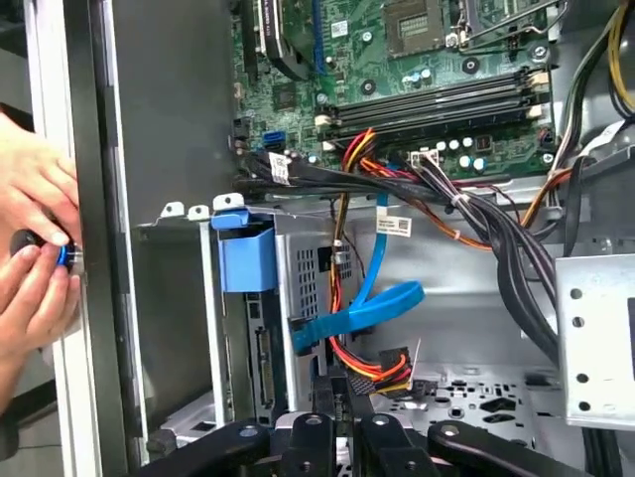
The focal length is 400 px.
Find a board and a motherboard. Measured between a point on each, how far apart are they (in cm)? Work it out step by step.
Board: pixel (276, 103), depth ~ 33.4 cm
Motherboard: pixel (327, 70), depth ~ 31.8 cm
Offset in the image plane ~ 4.8 cm
Depth offset = 33.4 - 31.8 = 1.6 cm
Distance = sqrt(offset in the image plane**2 + depth offset**2) = sqrt(4.8**2 + 1.6**2) = 5.1 cm
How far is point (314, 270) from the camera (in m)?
0.236
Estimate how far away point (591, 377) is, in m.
0.137
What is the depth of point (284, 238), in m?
0.196
